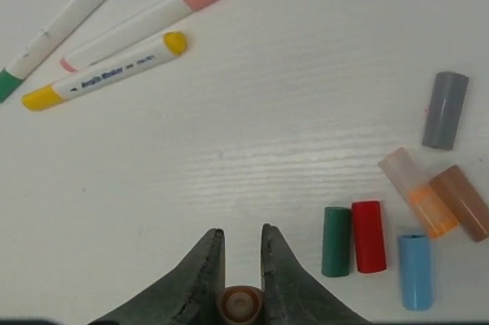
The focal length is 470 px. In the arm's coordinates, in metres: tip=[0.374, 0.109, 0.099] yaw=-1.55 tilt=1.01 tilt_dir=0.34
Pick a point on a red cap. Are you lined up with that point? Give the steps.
Red cap: at (367, 213)
Spot straight below the gripper: (321, 227)
Error right in the image: about 0.024 m
Error up in the image: about 0.006 m
Image right, in the arm's axes = (cos(yaw), sin(yaw)) = (cos(-1.55), sin(-1.55)) = (0.021, -1.000)
Image up, in the arm's axes = (-sin(yaw), cos(yaw)) = (1.000, 0.021)
Move = error right * image right + error up * image up = 0.024 * (0.021, -1.000) + 0.006 * (1.000, 0.021) = (0.007, -0.024) m
Goal = tip + move = (0.374, 0.109) + (0.007, -0.024) = (0.381, 0.085) m
Length of the move = sqrt(0.007^2 + (-0.024)^2) = 0.025 m
Lined up (within 0.02 m)? 0.025 >= 0.02, so no
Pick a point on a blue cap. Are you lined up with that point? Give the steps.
Blue cap: at (414, 248)
Spot straight below the gripper: (321, 227)
Error right in the image: about 0.043 m
Error up in the image: about -0.008 m
Image right, in the arm's axes = (cos(yaw), sin(yaw)) = (cos(-1.55), sin(-1.55)) = (0.021, -1.000)
Image up, in the arm's axes = (-sin(yaw), cos(yaw)) = (1.000, 0.021)
Move = error right * image right + error up * image up = 0.043 * (0.021, -1.000) + (-0.008) * (1.000, 0.021) = (-0.007, -0.043) m
Goal = tip + move = (0.374, 0.109) + (-0.007, -0.043) = (0.367, 0.066) m
Length of the move = sqrt((-0.007)^2 + (-0.043)^2) = 0.044 m
Lined up (within 0.02 m)? 0.044 >= 0.02, so no
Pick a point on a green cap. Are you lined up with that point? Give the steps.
Green cap: at (4, 83)
Spot straight below the gripper: (321, 227)
Error right in the image: about -0.212 m
Error up in the image: about 0.093 m
Image right, in the arm's axes = (cos(yaw), sin(yaw)) = (cos(-1.55), sin(-1.55)) = (0.021, -1.000)
Image up, in the arm's axes = (-sin(yaw), cos(yaw)) = (1.000, 0.021)
Move = error right * image right + error up * image up = -0.212 * (0.021, -1.000) + 0.093 * (1.000, 0.021) = (0.089, 0.214) m
Goal = tip + move = (0.374, 0.109) + (0.089, 0.214) = (0.463, 0.323) m
Length of the move = sqrt(0.089^2 + 0.214^2) = 0.232 m
Lined up (within 0.02 m)? 0.232 >= 0.02, so no
